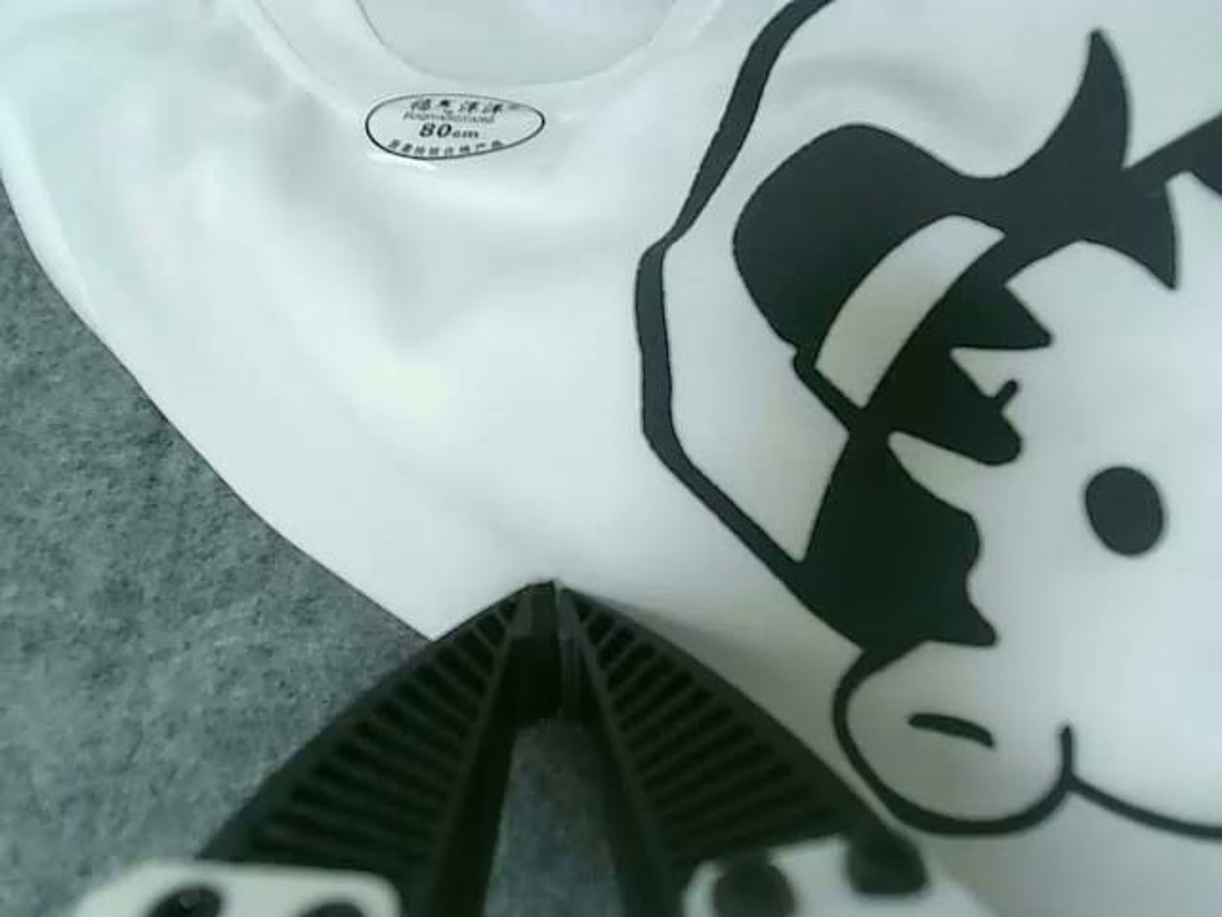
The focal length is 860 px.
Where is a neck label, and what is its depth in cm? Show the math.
Pixel: (453, 125)
Opposite edges: (365, 127), (541, 127)
Span in pixels = 541 - 365 = 176 px
True span ≈ 3.2 cm
Depth = focal length * true span / span in pixels = 860 * 3.2 / 176 = 15.6 cm
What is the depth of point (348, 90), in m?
0.16
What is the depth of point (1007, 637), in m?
0.12
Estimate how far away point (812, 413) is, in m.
0.13
